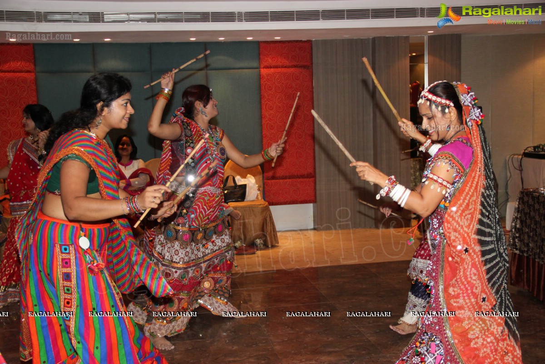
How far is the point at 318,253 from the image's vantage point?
5.47 m

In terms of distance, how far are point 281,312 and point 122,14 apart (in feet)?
10.9

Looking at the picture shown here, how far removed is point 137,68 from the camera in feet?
19.8

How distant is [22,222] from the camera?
7.50ft

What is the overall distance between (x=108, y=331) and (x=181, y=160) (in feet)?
4.85

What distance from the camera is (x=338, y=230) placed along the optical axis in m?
6.49

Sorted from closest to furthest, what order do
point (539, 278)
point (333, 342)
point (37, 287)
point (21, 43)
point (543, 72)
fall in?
point (37, 287), point (333, 342), point (539, 278), point (21, 43), point (543, 72)

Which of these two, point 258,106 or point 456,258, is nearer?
point 456,258

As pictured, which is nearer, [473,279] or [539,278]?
[473,279]

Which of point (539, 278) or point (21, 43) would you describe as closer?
point (539, 278)

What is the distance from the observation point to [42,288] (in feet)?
7.13

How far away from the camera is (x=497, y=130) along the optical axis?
22.7 feet

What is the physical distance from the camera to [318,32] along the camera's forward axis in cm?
574

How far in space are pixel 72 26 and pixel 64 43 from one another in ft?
2.22

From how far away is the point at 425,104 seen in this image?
2.43 meters

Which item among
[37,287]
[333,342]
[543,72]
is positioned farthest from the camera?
[543,72]

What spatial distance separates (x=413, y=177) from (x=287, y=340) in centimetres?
392

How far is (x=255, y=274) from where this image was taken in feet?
15.7

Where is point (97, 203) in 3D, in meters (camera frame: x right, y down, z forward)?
(-0.68, 0.08, 2.04)

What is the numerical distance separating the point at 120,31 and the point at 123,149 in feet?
3.94

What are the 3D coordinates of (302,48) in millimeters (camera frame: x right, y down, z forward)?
(356, -1601, 6305)

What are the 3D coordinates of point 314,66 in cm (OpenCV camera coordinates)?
(51, -139, 632)

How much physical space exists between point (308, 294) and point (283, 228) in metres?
2.51
